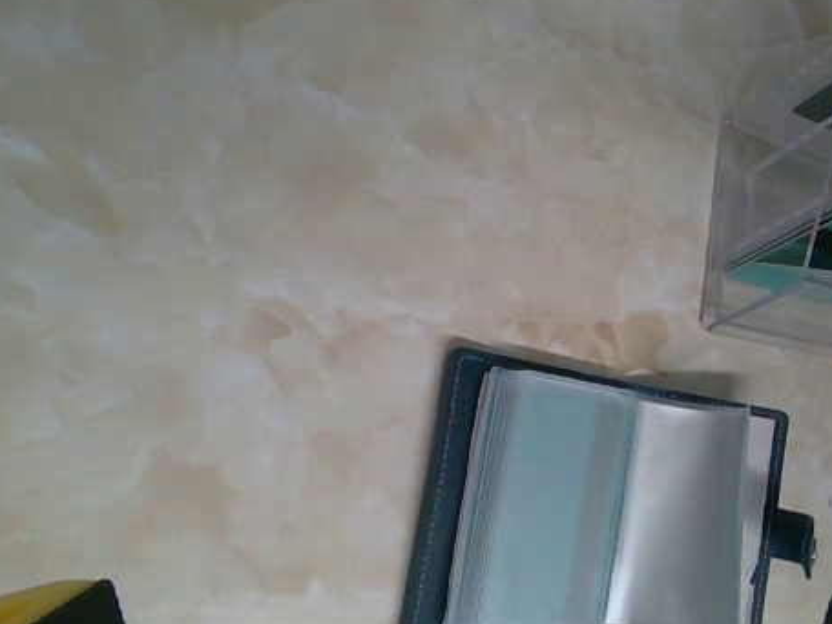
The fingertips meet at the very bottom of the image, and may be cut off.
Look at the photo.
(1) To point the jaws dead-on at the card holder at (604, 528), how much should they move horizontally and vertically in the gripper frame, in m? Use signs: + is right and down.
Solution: 0.051, 0.106
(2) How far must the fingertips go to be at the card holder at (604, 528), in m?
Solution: 0.189
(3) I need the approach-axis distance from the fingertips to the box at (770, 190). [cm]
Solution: 26.2
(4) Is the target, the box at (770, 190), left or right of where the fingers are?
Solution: right
